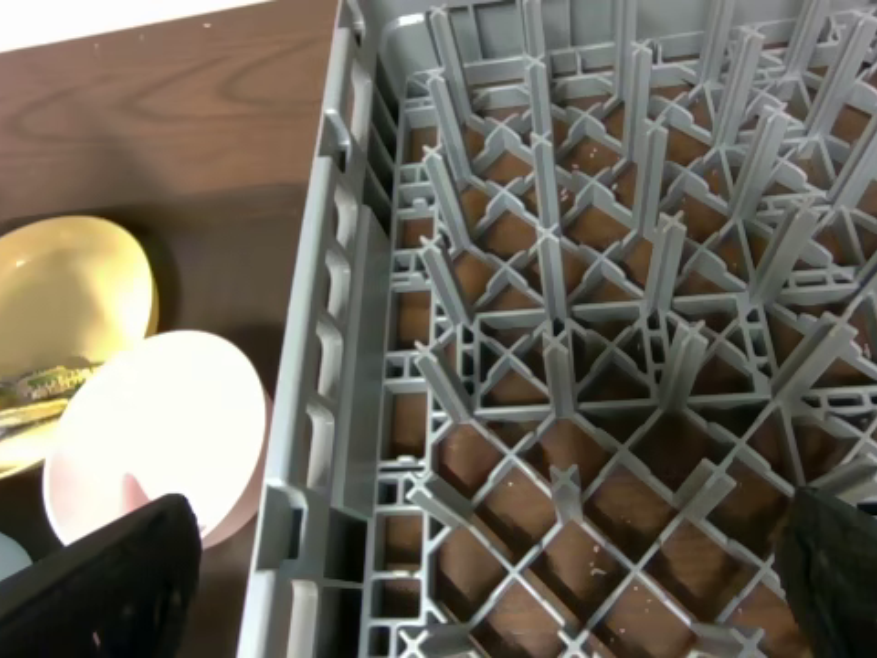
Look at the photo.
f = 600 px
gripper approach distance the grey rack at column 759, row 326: 20.8 cm
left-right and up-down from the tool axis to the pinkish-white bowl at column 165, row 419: Left by 17.8 cm; down by 11.5 cm
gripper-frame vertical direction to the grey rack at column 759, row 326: Down
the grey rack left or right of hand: Right
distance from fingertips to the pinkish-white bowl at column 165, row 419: 29.8 cm
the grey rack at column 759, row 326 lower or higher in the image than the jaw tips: Higher
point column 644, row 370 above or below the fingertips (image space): Above
